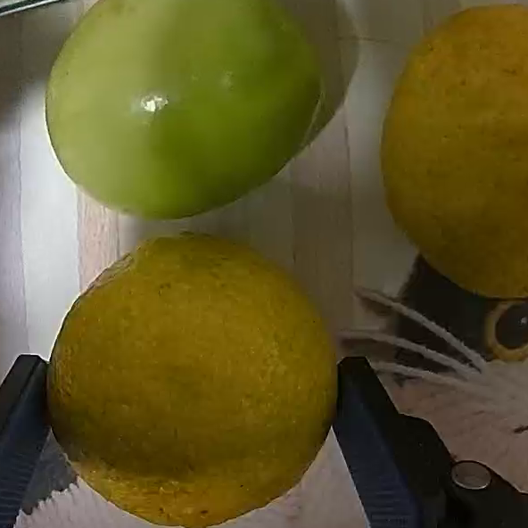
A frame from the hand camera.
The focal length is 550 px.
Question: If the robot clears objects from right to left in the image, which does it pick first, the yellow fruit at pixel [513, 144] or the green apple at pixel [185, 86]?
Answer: the yellow fruit

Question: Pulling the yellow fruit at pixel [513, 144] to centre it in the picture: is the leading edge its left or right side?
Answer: left

